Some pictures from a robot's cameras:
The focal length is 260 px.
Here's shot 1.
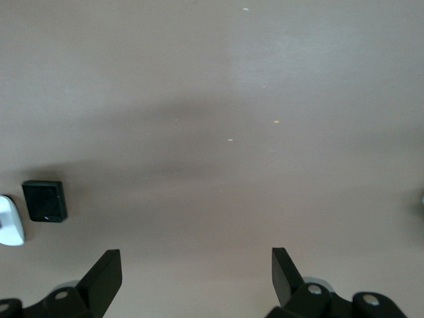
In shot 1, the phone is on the left.
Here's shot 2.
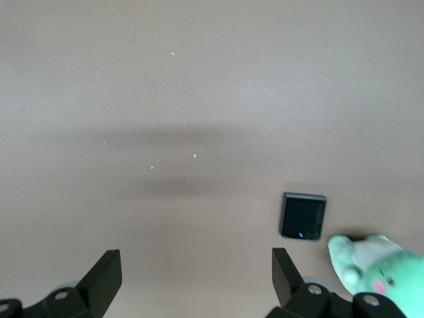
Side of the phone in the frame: right.
